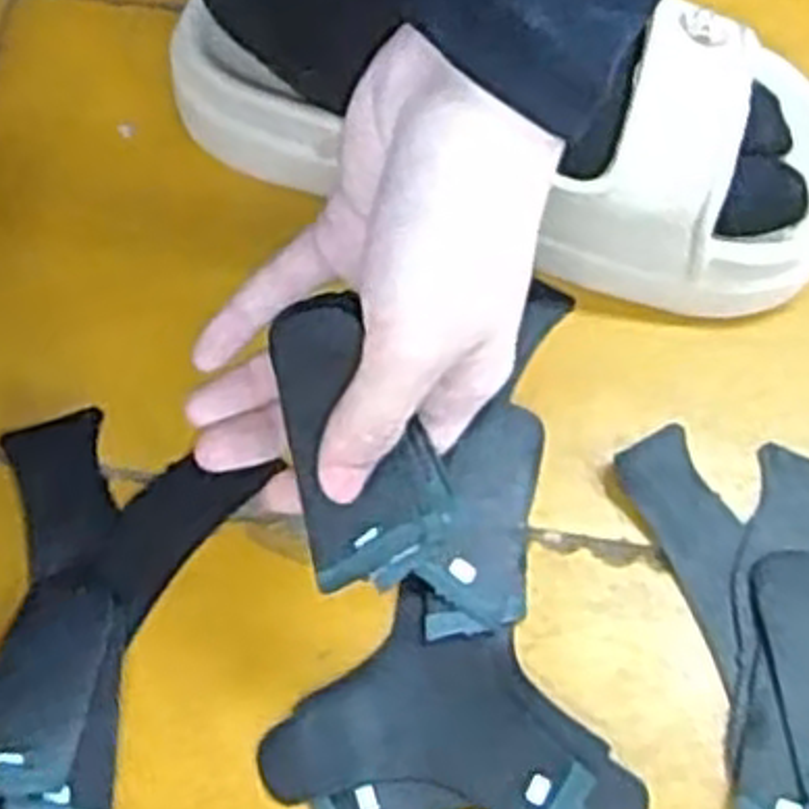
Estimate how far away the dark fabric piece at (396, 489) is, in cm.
37.7
